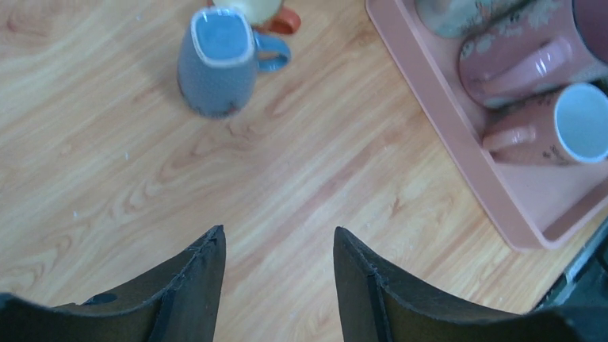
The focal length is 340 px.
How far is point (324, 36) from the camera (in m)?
0.352
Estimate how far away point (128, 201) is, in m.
0.298
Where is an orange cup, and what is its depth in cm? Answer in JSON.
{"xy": [269, 16], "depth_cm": 28.1}
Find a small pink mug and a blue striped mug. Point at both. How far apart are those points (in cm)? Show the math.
Small pink mug: pixel (554, 132), depth ~ 28.1 cm
Blue striped mug: pixel (220, 63), depth ~ 23.5 cm
Gap in the image plane ~ 27.1 cm
Depth gap = 28.1 - 23.5 = 4.6 cm
Distance = sqrt(gap in the image plane**2 + depth gap**2) = sqrt(27.1**2 + 4.6**2) = 27.5 cm
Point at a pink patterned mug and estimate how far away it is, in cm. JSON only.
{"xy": [543, 51], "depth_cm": 25.6}
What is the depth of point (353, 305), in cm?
10.9
